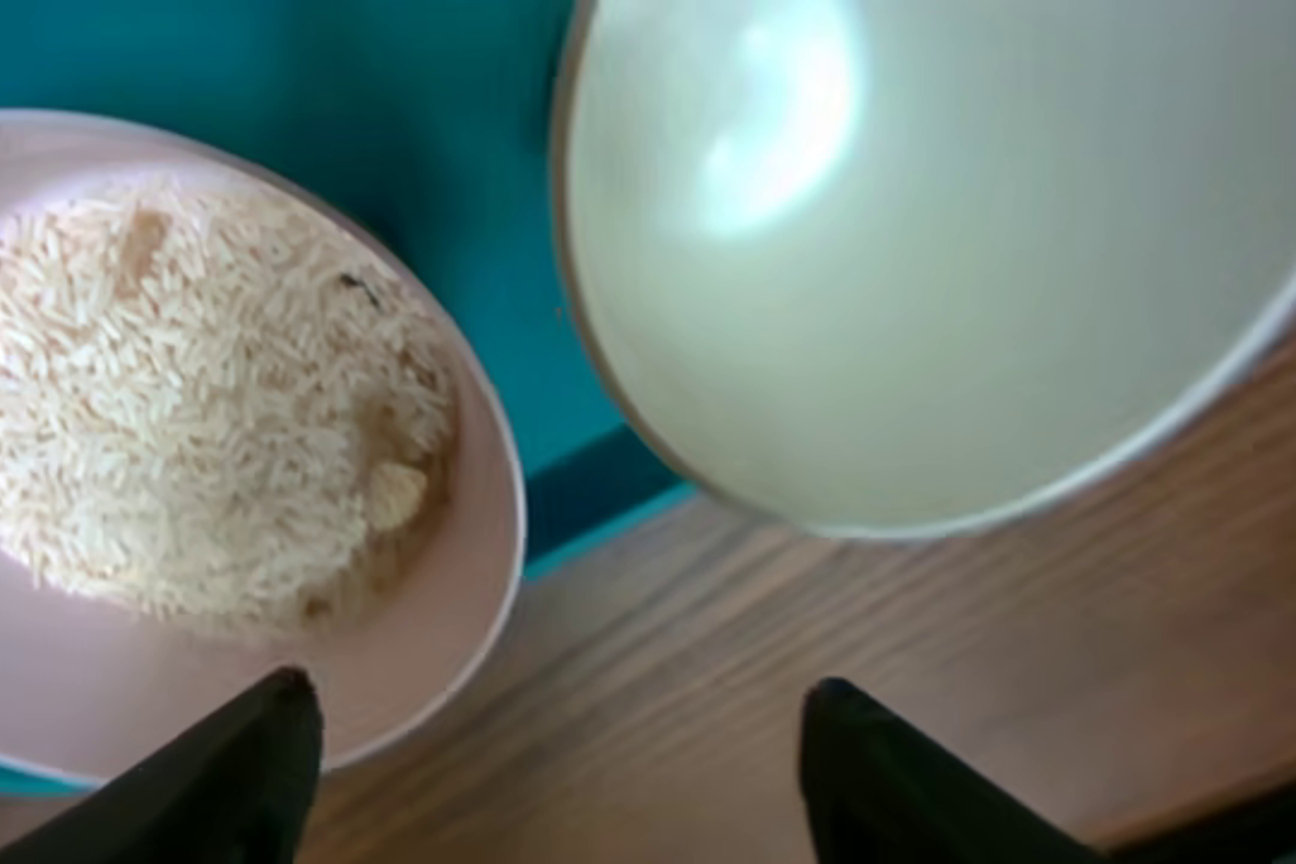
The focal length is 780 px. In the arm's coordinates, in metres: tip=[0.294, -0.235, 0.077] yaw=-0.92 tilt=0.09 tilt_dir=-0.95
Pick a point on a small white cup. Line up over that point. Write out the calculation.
Small white cup: at (946, 265)
Going straight down, the gripper lands at: (539, 533)
Error right in the image ≈ 0.055 m
Error up in the image ≈ 0.046 m
Image right, in the arm's axes = (cos(yaw), sin(yaw)) = (cos(-0.92), sin(-0.92)) = (0.606, -0.796)
Image up, in the arm's axes = (-sin(yaw), cos(yaw)) = (0.796, 0.606)
Move = error right · image right + error up · image up = 0.055 · (0.606, -0.796) + 0.046 · (0.796, 0.606) = (0.070, -0.016) m
New position = tip + move = (0.294, -0.235) + (0.070, -0.016) = (0.364, -0.251) m
Distance to move = √(0.070² + (-0.016)²) = 0.072 m
Already lined up (within 0.02 m)? 0.072 ≥ 0.02, so no
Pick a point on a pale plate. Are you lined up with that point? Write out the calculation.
Pale plate: at (447, 598)
Going straight down, the gripper lands at: (539, 533)
Error right in the image ≈ -0.017 m
Error up in the image ≈ -0.021 m
Image right, in the arm's axes = (cos(yaw), sin(yaw)) = (cos(-0.92), sin(-0.92)) = (0.606, -0.796)
Image up, in the arm's axes = (-sin(yaw), cos(yaw)) = (0.796, 0.606)
Move = error right · image right + error up · image up = -0.017 · (0.606, -0.796) + (-0.021) · (0.796, 0.606) = (-0.027, 0.001) m
New position = tip + move = (0.294, -0.235) + (-0.027, 0.001) = (0.267, -0.234) m
Distance to move = √((-0.027)² + 0.001²) = 0.027 m
Lined up (within 0.02 m)? 0.027 ≥ 0.02, so no
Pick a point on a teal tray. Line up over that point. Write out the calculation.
Teal tray: at (416, 121)
Going straight down, the gripper lands at: (539, 533)
Error right in the image ≈ -0.020 m
Error up in the image ≈ 0.060 m
Image right, in the arm's axes = (cos(yaw), sin(yaw)) = (cos(-0.92), sin(-0.92)) = (0.606, -0.796)
Image up, in the arm's axes = (-sin(yaw), cos(yaw)) = (0.796, 0.606)
Move = error right · image right + error up · image up = -0.020 · (0.606, -0.796) + 0.060 · (0.796, 0.606) = (0.036, 0.052) m
New position = tip + move = (0.294, -0.235) + (0.036, 0.052) = (0.330, -0.183) m
Distance to move = √(0.036² + 0.052²) = 0.063 m
Already lined up (within 0.02 m)? 0.063 ≥ 0.02, so no
